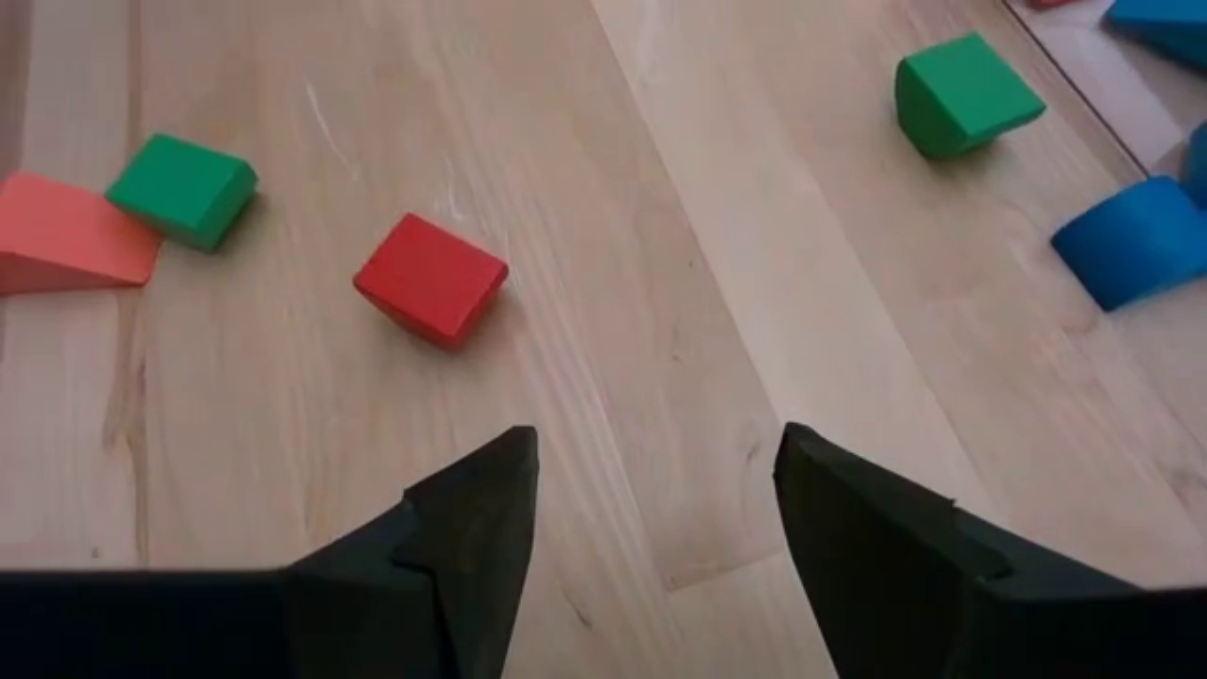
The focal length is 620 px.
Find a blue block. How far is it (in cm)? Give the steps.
Location: (1128, 246)
Edges: (1109, 198), (1165, 290)
Size in pixels = √((1165 - 1109)² + (290 - 198)²) = 108 px
Actual size ≈ 3.1 cm
Depth = focal length × actual size / size in pixels = 620 × 3.1 / 108 = 17.8 cm
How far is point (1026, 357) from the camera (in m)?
0.184
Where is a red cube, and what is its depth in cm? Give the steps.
Location: (429, 280)
Edges: (400, 323), (456, 239)
Size in pixels = √((456 - 400)² + (323 - 239)²) = 101 px
Actual size ≈ 3.1 cm
Depth = focal length × actual size / size in pixels = 620 × 3.1 / 101 = 19.0 cm
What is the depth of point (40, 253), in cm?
19.5
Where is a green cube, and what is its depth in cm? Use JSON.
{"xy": [966, 100], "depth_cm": 19.9}
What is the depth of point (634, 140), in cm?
22.5
